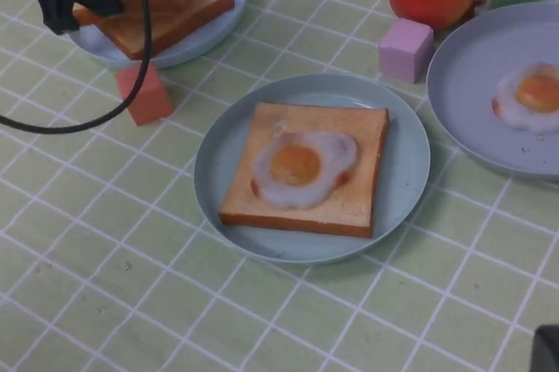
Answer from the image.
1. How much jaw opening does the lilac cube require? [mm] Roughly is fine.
Approximately 44 millimetres.
